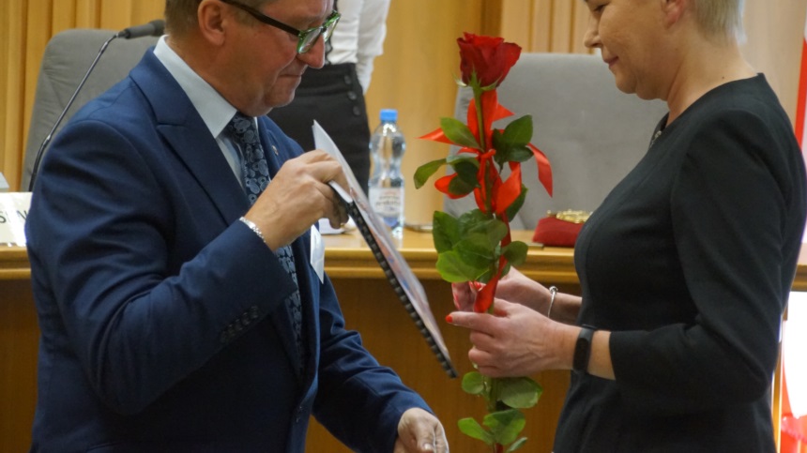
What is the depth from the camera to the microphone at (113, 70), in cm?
712.0
